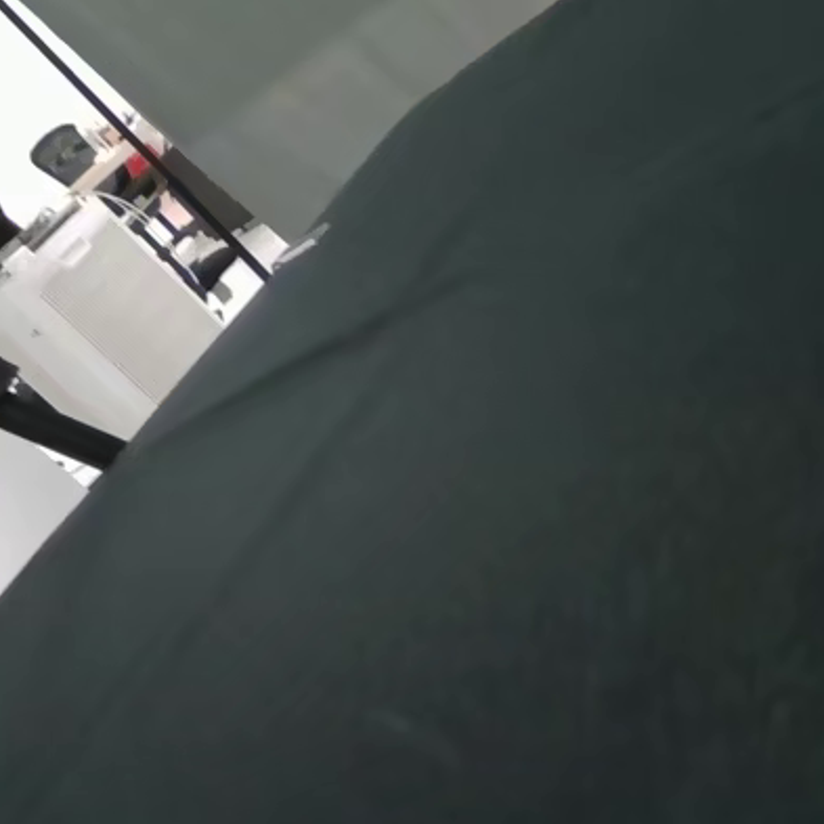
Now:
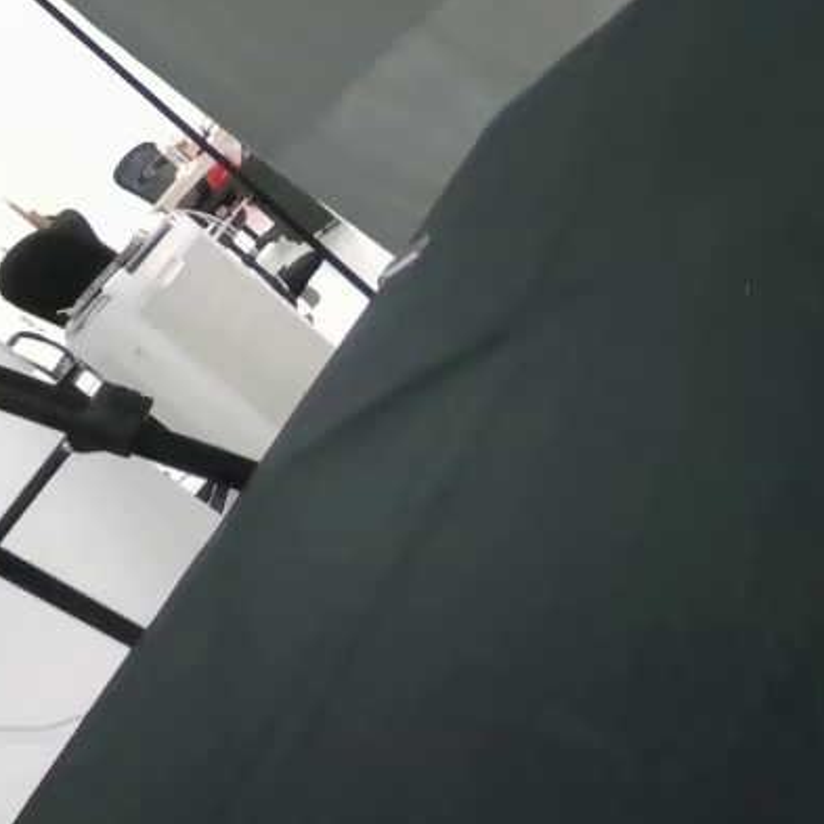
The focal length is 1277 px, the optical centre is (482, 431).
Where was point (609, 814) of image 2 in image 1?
[427, 818]
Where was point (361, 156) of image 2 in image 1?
[283, 153]
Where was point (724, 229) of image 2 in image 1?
[619, 221]
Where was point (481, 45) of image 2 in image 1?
[412, 51]
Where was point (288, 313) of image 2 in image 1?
[195, 306]
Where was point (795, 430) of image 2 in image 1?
[666, 421]
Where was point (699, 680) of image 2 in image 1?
[538, 677]
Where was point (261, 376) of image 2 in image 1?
[162, 368]
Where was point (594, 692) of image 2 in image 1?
[429, 687]
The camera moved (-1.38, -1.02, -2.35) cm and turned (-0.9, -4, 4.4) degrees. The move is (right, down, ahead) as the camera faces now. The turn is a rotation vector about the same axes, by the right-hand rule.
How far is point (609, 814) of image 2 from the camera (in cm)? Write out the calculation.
Same point in image 1: (427, 818)
Lens distortion: small
Without the rotation = (427, 818) rotated by (0.9, 4, -4.4) degrees = (545, 796)
Disparity in x = 545 − 609 = -64 px
Pixels from centre = 545 − 482 = 63 px
Depth = (focal length × move right − pixels from centre × move ahead) ÷ disparity = (1277 × (-1.38) − 63 × (-2.35)) ÷ (-64) = (-1762.26 − (-148.05)) ÷ (-64) = -1614.21 ÷ (-64) = 25.2 cm
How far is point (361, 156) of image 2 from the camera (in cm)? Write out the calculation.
Same point in image 1: (283, 153)
Lens distortion: small
Without the rotation = (283, 153) rotated by (0.9, 4, -4.4) degrees = (352, 147)
Disparity in x = 352 − 361 = -9 px, too small to triangulate
Depth by eye ≈ 250.9 cm
